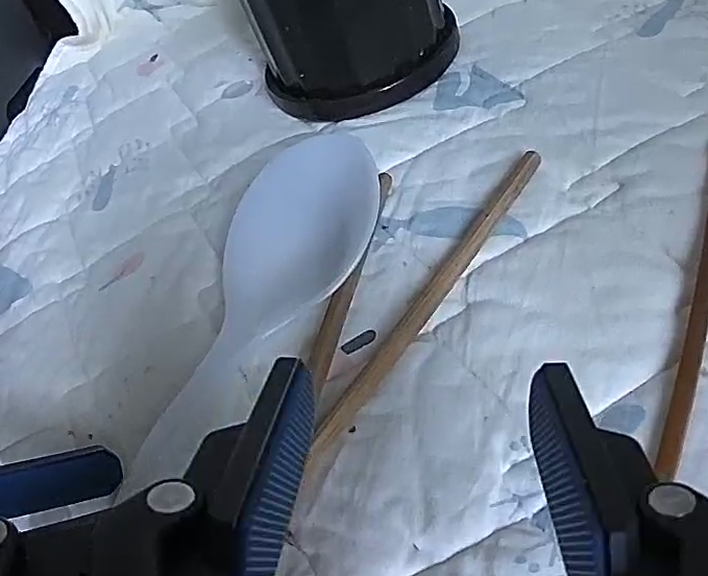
is the point at (395, 51) closer than 70 cm to the camera
Return a boolean.
Answer:
true
What's the distance from my viewpoint to the point at (278, 378)? I need it in centimeters.
Answer:
11.9 cm
The point at (692, 249) is how far from the camera? I need it in centimeters.
Answer:
20.6 cm
What distance separates the point at (503, 32) from the camera? I need it in centimeters.
Answer:
33.3 cm
Tell me how far into the scene the point at (47, 156) sits, measured from the camera. I need it in centimeters.
Answer:
41.9 cm
Is the separation between the point at (600, 377) and the camera under 30 cm? Return a boolean.
Answer:
true
I'd like the distance from the camera to the point at (178, 516). I need it in centimeters.
Answer:
7.9 cm
